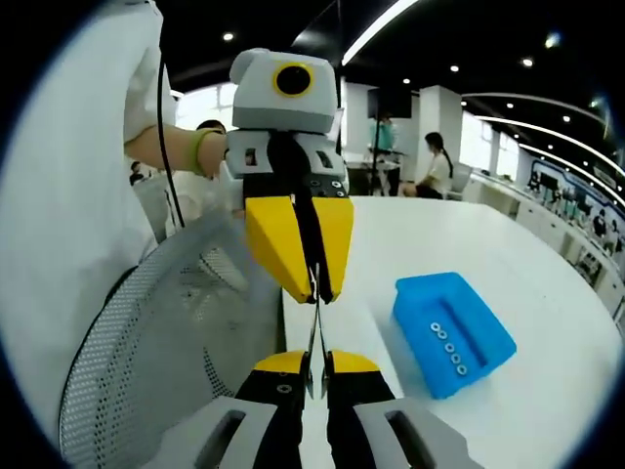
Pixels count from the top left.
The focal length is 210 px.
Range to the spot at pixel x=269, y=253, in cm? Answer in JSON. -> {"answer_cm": 8.4}
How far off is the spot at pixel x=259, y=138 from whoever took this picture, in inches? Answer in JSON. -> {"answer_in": 4.9}
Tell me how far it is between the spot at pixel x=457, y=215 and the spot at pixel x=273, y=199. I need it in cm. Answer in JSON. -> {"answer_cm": 83.4}
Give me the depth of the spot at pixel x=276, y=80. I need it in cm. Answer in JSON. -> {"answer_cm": 10.2}
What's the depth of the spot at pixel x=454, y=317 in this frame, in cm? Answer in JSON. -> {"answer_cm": 25.3}
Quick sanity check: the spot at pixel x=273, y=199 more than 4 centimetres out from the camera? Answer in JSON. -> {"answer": true}
